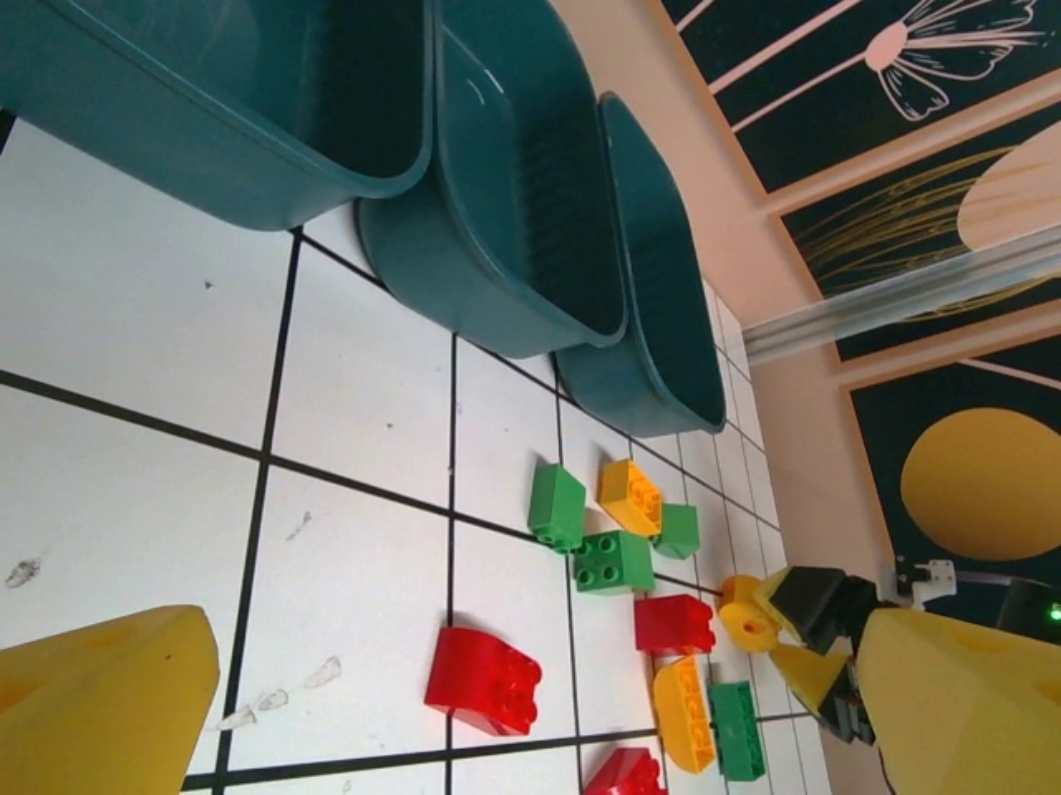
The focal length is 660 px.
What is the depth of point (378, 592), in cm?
25.8
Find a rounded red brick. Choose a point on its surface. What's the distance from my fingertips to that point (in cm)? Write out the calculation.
Where the fingertips would meet: pixel (537, 639), depth: about 9.4 cm
Rounded red brick: pixel (484, 679), depth: about 26.9 cm
Ahead = object depth - fingertip depth = 26.9 - 9.4 = 17.5 cm
Right of the fingertips: about -1.9 cm
Down from the fingertips: about 8.1 cm
Distance = sqrt(ahead^2 + right^2 + down^2) = sqrt(17.5^2 + (-1.9)^2 + 8.1^2) = 19.4 cm
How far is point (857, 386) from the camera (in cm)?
85.6
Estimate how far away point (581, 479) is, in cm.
41.7
